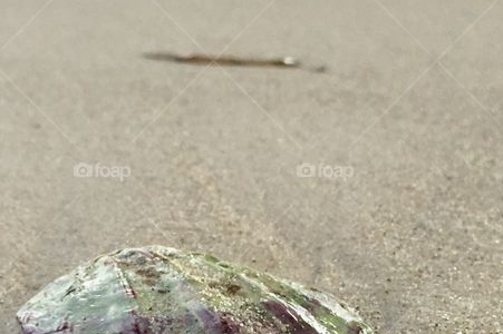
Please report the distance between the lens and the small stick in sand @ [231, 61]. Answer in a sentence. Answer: The small stick in sand @ [231, 61] has a depth from the camera of 36.1in.
